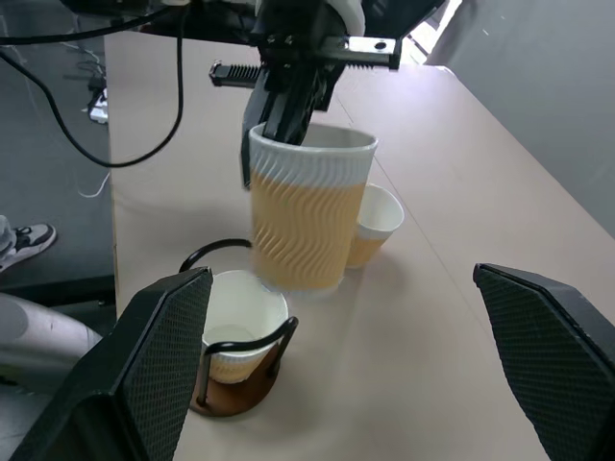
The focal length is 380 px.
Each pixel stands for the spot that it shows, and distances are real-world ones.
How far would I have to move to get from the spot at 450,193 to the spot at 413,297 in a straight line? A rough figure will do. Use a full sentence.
The segment joining the spot at 450,193 and the spot at 413,297 has a length of 241 millimetres.
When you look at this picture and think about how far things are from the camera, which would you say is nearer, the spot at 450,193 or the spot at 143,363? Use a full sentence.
From the camera's viewpoint, the closer of the spot at 450,193 and the spot at 143,363 is the spot at 143,363.
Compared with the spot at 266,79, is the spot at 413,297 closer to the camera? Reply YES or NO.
NO
